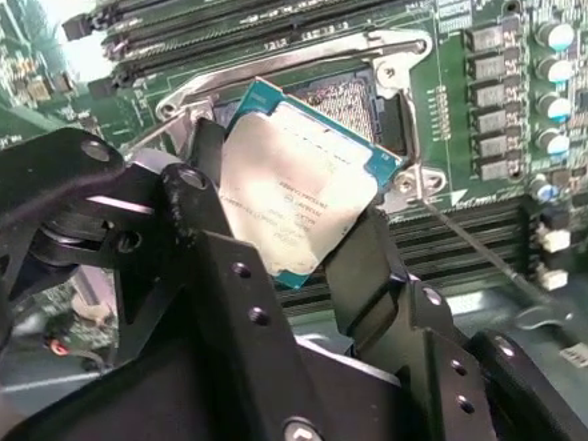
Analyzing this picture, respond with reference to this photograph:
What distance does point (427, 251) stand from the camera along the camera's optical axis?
237mm

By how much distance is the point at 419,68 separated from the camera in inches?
7.70

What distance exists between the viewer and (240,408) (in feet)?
0.216

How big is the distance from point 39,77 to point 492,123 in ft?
0.558

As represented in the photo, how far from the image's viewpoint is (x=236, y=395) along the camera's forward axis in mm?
67

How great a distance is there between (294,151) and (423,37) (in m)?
0.079

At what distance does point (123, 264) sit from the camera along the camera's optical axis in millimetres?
110

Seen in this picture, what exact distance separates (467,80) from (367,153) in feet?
0.254

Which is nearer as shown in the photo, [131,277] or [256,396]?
[256,396]

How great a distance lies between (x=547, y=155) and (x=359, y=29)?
93 millimetres

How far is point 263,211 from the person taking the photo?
146mm

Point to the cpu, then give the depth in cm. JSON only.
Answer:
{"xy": [298, 200], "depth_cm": 14.7}

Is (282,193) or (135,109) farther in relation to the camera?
(135,109)

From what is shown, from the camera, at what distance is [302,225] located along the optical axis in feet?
0.493

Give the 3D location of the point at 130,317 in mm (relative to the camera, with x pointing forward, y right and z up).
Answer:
(106, -34, -20)

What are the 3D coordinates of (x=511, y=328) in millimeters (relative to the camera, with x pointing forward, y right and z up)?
(236, 94, -47)

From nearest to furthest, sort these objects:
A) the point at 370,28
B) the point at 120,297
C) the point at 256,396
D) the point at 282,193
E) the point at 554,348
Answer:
the point at 256,396 → the point at 120,297 → the point at 282,193 → the point at 370,28 → the point at 554,348

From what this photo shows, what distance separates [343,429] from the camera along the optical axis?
3.15 inches
